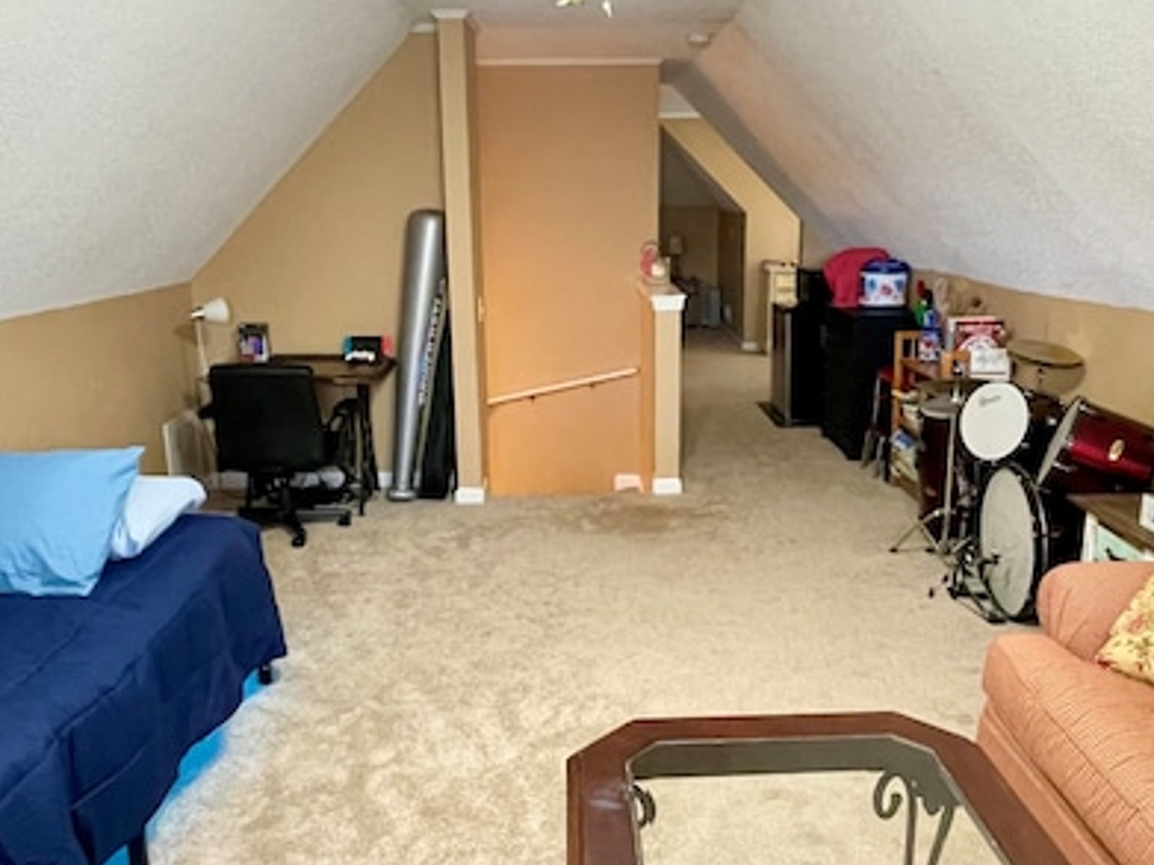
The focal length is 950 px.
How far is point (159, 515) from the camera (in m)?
2.631
